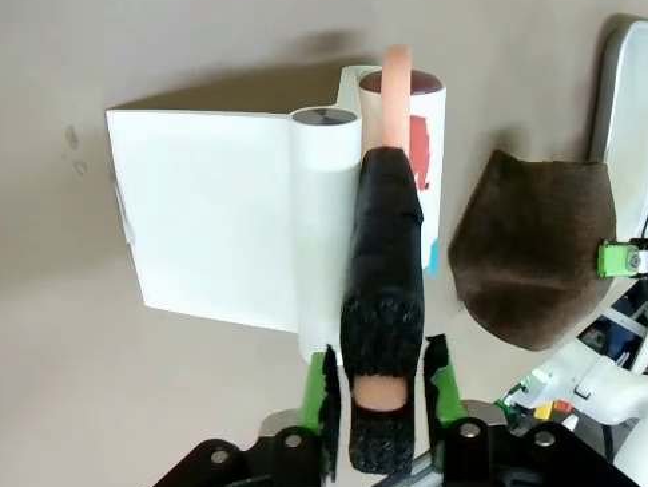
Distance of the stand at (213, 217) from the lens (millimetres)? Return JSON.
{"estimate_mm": 198}
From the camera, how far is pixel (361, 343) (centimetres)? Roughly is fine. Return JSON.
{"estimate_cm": 11}
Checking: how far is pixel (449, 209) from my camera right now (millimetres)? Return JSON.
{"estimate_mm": 348}
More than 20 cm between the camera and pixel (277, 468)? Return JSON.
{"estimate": false}
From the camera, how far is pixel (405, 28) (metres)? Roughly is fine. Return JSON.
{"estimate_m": 0.26}
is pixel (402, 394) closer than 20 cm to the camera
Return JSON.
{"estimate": true}
